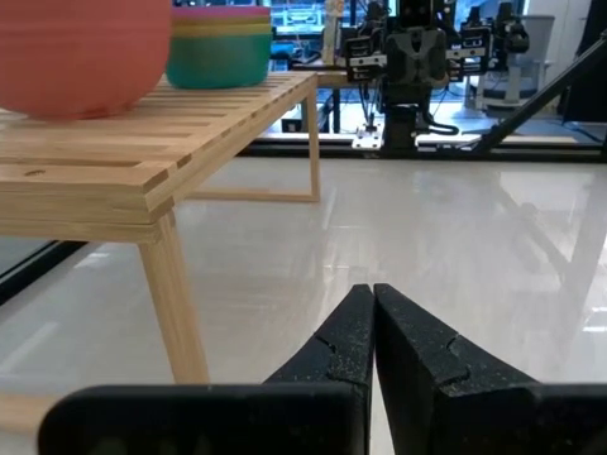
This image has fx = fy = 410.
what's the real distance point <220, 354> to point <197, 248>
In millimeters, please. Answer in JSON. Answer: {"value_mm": 193}
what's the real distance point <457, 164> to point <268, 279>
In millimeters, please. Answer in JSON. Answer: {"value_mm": 484}
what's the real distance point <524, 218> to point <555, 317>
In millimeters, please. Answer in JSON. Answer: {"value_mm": 218}
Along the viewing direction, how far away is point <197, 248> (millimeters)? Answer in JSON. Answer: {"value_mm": 505}
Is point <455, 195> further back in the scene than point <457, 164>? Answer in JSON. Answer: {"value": false}
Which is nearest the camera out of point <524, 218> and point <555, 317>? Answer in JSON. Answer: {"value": "point <555, 317>"}
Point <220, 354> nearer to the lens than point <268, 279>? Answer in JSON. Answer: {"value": true}
